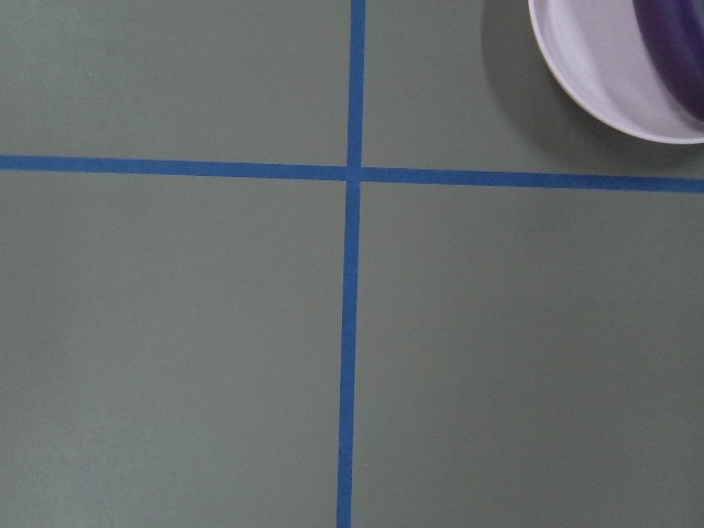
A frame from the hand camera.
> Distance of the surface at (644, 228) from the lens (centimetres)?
about 35.6cm
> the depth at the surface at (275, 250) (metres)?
about 0.355m
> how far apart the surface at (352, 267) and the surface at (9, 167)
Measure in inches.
about 9.7in
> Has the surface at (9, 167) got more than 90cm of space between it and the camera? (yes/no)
no
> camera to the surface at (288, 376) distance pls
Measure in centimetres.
about 35.7cm
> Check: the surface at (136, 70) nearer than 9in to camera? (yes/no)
no
